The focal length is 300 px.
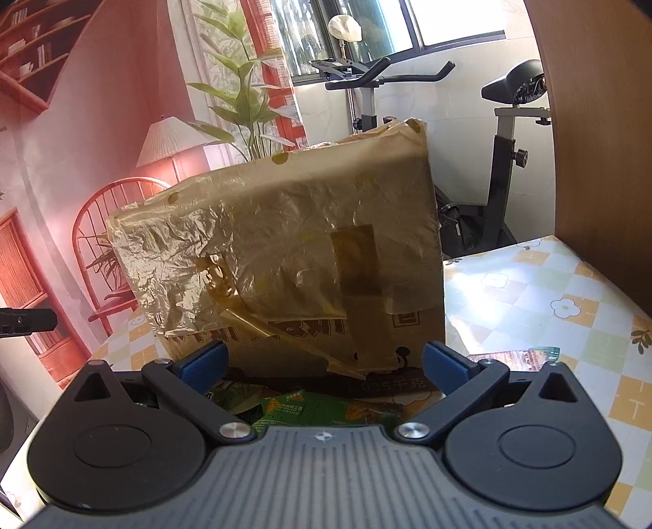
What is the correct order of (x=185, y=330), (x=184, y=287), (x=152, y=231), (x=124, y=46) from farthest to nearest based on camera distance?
(x=124, y=46) > (x=185, y=330) > (x=184, y=287) > (x=152, y=231)

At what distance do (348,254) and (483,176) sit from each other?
1145 mm

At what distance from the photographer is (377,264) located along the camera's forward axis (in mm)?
203

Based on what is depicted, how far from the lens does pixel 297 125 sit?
102.6 centimetres

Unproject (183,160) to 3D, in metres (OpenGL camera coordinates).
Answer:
(-0.434, 0.336, -0.830)

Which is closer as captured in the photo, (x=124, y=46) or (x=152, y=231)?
(x=152, y=231)

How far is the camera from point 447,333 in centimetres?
32.1

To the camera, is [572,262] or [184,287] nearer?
[184,287]

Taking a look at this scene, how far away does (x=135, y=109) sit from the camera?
2.267 feet

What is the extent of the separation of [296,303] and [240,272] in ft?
0.161

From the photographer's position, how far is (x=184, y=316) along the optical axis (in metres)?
0.261

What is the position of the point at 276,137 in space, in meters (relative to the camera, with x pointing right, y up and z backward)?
(-0.165, 0.462, -0.997)

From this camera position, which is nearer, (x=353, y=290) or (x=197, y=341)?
(x=353, y=290)

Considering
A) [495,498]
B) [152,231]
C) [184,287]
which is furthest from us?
[184,287]

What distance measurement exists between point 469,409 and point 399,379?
0.664 feet

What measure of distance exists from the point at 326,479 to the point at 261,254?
0.602 ft

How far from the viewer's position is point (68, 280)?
69.0cm

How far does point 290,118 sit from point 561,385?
3.670 ft

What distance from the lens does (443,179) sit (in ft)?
4.165

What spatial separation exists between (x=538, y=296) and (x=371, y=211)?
0.941 feet

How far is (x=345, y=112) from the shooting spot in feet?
4.833

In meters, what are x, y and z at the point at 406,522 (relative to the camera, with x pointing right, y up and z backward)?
(0.012, -0.038, -0.033)

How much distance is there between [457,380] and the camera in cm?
9.4
